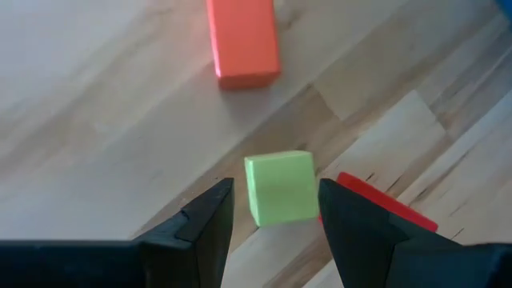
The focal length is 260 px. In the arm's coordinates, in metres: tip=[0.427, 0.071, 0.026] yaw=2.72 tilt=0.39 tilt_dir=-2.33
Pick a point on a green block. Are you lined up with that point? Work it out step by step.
Green block: pixel (280, 186)
Spot straight below the gripper: (279, 190)
Error right in the image: about 0.001 m
Error up in the image: about 0.001 m
Image right, in the arm's axes = (cos(yaw), sin(yaw)) = (cos(2.72), sin(2.72)) = (-0.912, 0.409)
Image up, in the arm's axes = (-sin(yaw), cos(yaw)) = (-0.409, -0.912)
Move = error right * image right + error up * image up = 0.001 * (-0.912, 0.409) + 0.001 * (-0.409, -0.912) = (-0.001, -0.001) m
New position = tip + move = (0.427, 0.071) + (-0.001, -0.001) = (0.426, 0.070) m
Distance to move = sqrt((-0.001)^2 + (-0.001)^2) = 0.001 m
Lined up (within 0.02 m)? 0.001 < 0.02, so yes
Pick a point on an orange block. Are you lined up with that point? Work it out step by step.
Orange block: pixel (242, 40)
Spot straight below the gripper: (279, 190)
Error right in the image: about -0.016 m
Error up in the image: about 0.065 m
Image right, in the arm's axes = (cos(yaw), sin(yaw)) = (cos(2.72), sin(2.72)) = (-0.912, 0.409)
Image up, in the arm's axes = (-sin(yaw), cos(yaw)) = (-0.409, -0.912)
Move = error right * image right + error up * image up = -0.016 * (-0.912, 0.409) + 0.065 * (-0.409, -0.912) = (-0.012, -0.066) m
New position = tip + move = (0.427, 0.071) + (-0.012, -0.066) = (0.415, 0.005) m
Distance to move = sqrt((-0.012)^2 + (-0.066)^2) = 0.067 m
Lined up (within 0.02 m)? 0.067 >= 0.02, so no
